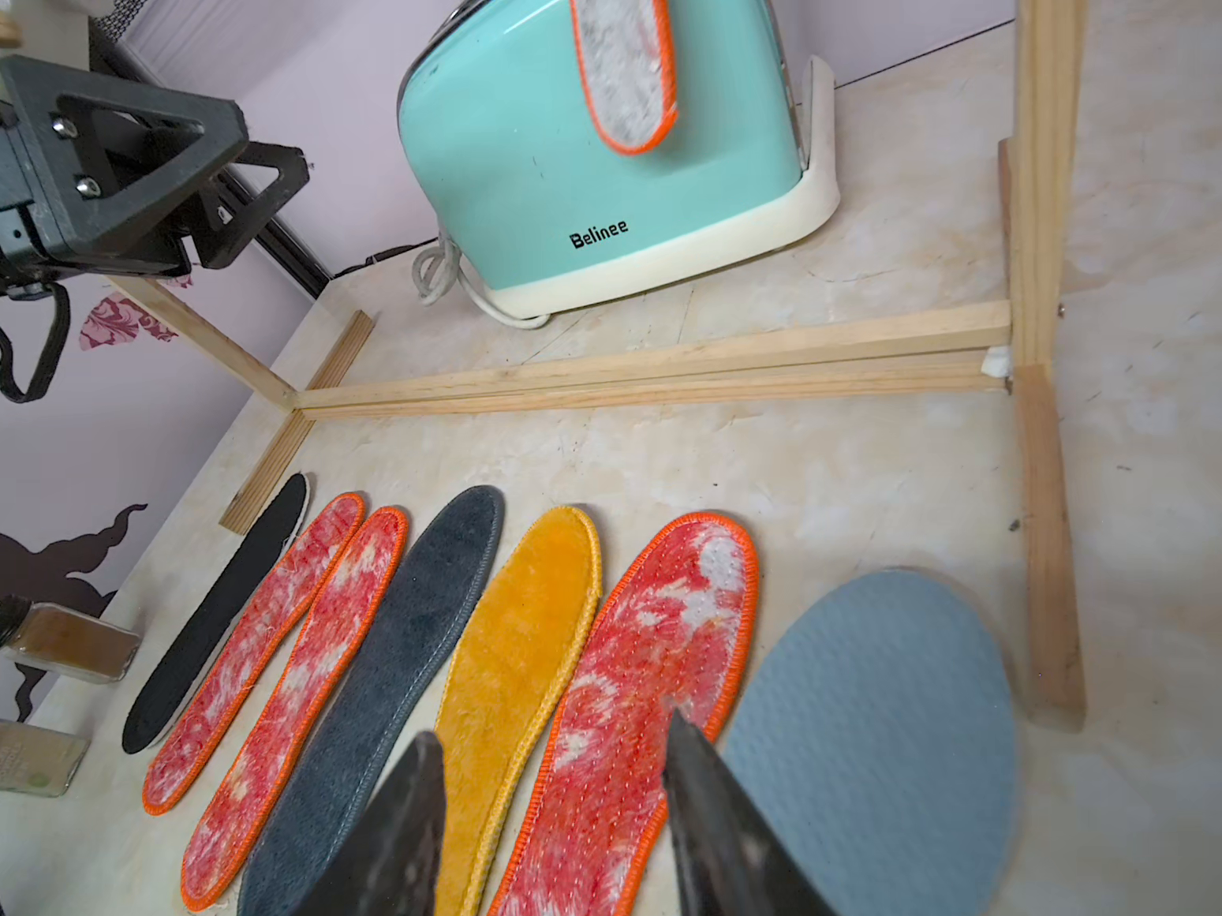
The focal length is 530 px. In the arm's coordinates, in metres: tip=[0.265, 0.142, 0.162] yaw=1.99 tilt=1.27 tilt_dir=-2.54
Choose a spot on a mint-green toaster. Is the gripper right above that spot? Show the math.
Mint-green toaster: at (573, 223)
Where the gripper would land: (761, 873)
Error right in the image ≈ -0.020 m
Error up in the image ≈ 0.333 m
Image right, in the arm's axes = (cos(yaw), sin(yaw)) = (cos(1.99), sin(1.99)) = (-0.407, 0.913)
Image up, in the arm's axes = (-sin(yaw), cos(yaw)) = (-0.913, -0.407)
Move = error right × image right + error up × image up = -0.020 × (-0.407, 0.913) + 0.333 × (-0.913, -0.407) = (-0.296, -0.154) m
Target = tip + move = (0.265, 0.142) + (-0.296, -0.154) = (-0.031, -0.012) m
Distance to move = √((-0.296)² + (-0.154)²) = 0.334 m
Lined up (within 0.02 m)? 0.334 ≥ 0.02, so no
